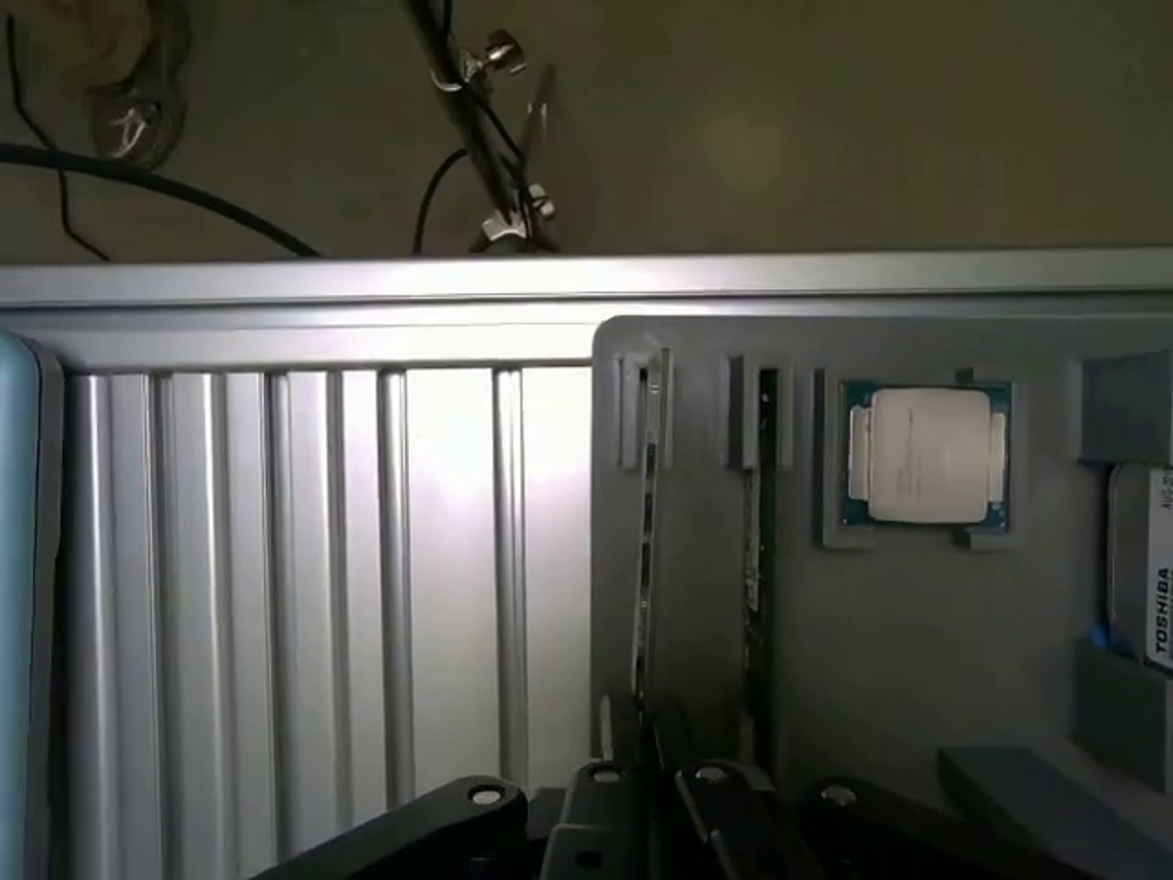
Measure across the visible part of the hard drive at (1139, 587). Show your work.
True size ~ 6.0 cm
Endpoints: (1139, 464), (1139, 660)
Size in the image = 660 - 464 = 196 px
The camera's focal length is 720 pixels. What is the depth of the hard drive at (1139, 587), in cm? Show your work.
Distance = focal length * true size / size in the image = 720 * 6.0 / 196 = 22.0 cm
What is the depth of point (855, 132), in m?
1.122
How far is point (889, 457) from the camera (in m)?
0.223
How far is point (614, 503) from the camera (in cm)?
23.6
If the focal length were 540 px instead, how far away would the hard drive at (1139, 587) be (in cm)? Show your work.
Distance = focal length * true size / size in the image = 540 * 6.0 / 196 = 16.5 cm
